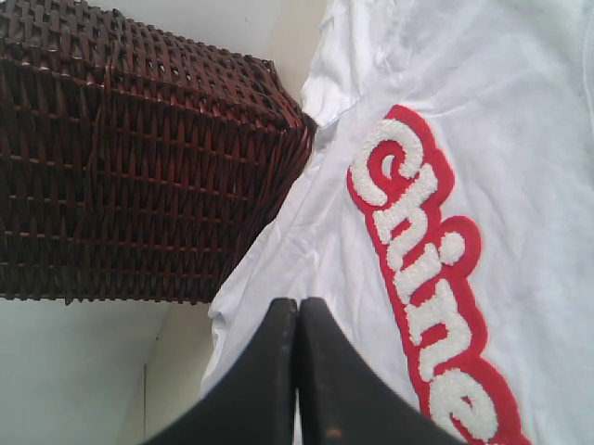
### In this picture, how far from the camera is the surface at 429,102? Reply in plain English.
The range from the camera to the surface at 429,102 is 12.3 inches.

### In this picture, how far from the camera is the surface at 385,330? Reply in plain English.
The range from the camera to the surface at 385,330 is 12.5 inches.

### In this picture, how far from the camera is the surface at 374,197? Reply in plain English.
The range from the camera to the surface at 374,197 is 13.8 inches.

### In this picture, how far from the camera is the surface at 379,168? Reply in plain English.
The range from the camera to the surface at 379,168 is 13.8 inches.

